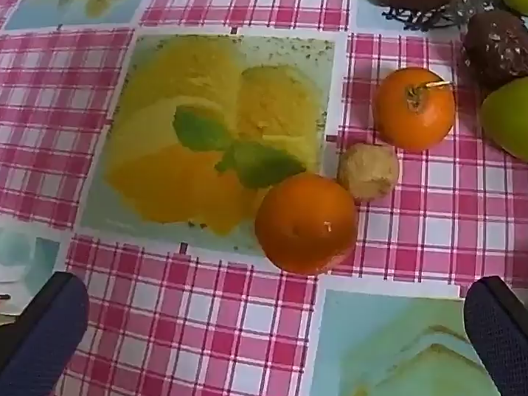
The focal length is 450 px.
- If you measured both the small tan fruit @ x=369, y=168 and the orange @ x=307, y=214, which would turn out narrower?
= small tan fruit
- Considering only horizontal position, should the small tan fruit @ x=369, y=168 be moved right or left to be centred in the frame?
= left
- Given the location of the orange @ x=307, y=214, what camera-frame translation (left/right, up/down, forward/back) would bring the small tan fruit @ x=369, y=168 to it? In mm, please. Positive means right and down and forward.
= -26, 16, -15
